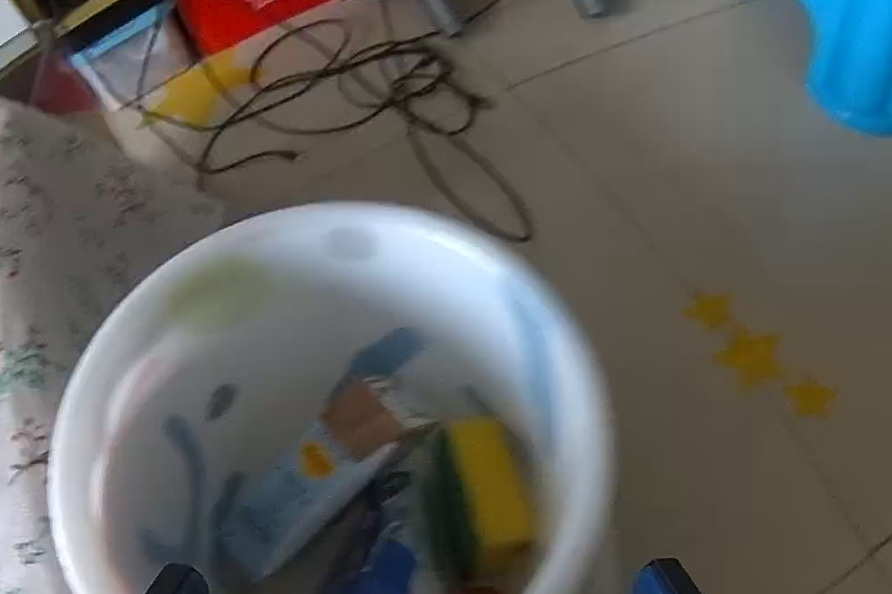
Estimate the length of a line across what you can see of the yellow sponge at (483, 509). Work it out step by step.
True size ≈ 6.6 cm
Edges: (461, 421), (500, 572)
Apparent size = √((500 - 461)² + (572 - 421)²) = 156 px
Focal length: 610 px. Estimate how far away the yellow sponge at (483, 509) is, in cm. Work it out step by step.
Depth = focal length · true size / apparent size = 610 · 6.6 / 156 = 25.8 cm
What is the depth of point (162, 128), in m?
0.666
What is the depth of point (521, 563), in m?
0.250
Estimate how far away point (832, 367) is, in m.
0.406
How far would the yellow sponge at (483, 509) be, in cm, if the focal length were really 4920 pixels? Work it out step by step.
Depth = focal length · true size / apparent size = 4920 · 6.6 / 156 = 208.2 cm
